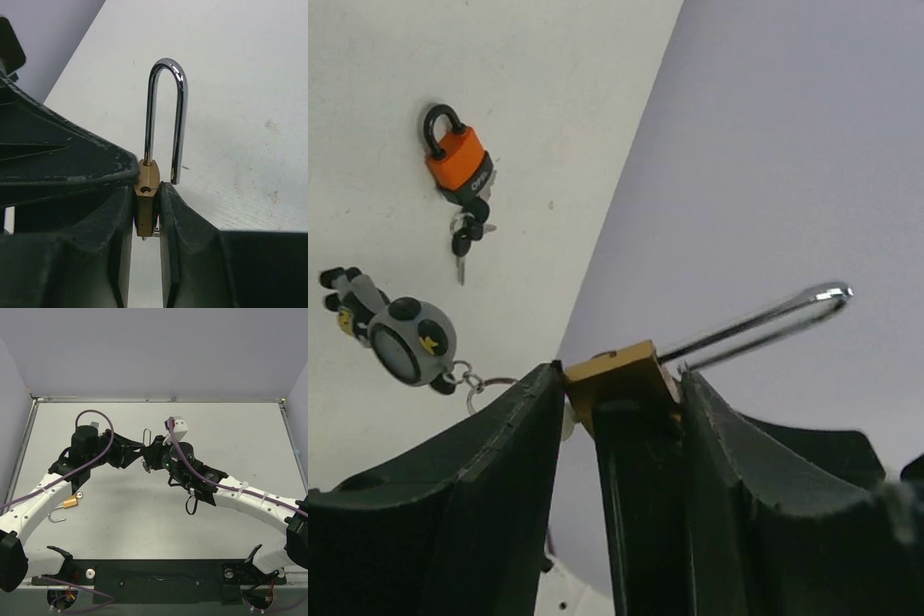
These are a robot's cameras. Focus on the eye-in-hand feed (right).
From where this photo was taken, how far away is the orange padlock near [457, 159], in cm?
39.7

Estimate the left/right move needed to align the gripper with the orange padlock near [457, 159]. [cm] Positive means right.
-12.8

